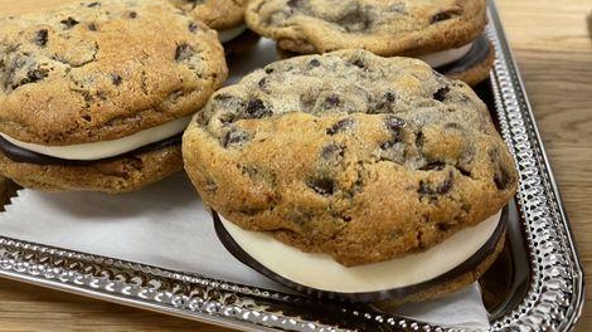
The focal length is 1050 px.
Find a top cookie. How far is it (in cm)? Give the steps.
Pixel: (349, 156)
Edge pixels: (183, 143), (513, 166)
Span in the image = sqrt((513 - 183)^2 + (166 - 143)^2) = 331 px
Actual span: about 9.8 cm
Distance from the camera = focal length * actual span / span in the image = 1050 * 9.8 / 331 = 31.1 cm
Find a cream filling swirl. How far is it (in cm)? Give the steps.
Pixel: (363, 274)
Edge pixels: (255, 259), (486, 242)
Span in the image = sqrt((486 - 255)^2 + (259 - 242)^2) = 232 px
Actual span: about 6.8 cm
Distance from the camera = focal length * actual span / span in the image = 1050 * 6.8 / 232 = 30.8 cm
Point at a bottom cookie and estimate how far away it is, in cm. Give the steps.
Pixel: (372, 297)
Edge pixels: (223, 244), (485, 269)
Span in the image = sqrt((485 - 223)^2 + (269 - 244)^2) = 263 px
Actual span: about 7.8 cm
Distance from the camera = focal length * actual span / span in the image = 1050 * 7.8 / 263 = 31.1 cm
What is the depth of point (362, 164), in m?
0.305
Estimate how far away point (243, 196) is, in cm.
30.7
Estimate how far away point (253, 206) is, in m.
0.307
